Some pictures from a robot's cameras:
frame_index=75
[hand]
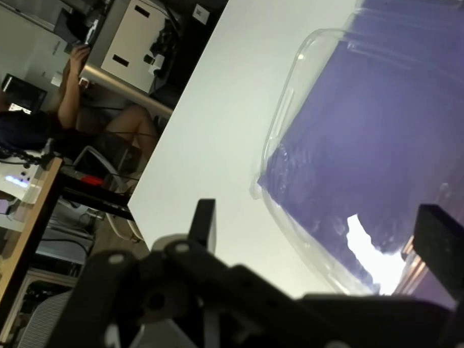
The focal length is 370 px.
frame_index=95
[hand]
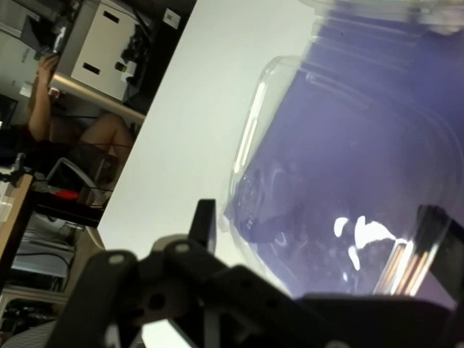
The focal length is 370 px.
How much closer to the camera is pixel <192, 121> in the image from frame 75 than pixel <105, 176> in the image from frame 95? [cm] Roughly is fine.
169 cm.
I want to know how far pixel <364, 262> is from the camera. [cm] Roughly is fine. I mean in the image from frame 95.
20 cm.
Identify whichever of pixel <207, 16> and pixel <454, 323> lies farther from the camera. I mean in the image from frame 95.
Pixel <207, 16>.
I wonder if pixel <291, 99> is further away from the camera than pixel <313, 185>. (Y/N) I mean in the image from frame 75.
Y.
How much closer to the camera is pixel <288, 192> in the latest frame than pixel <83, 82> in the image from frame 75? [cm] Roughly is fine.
195 cm.
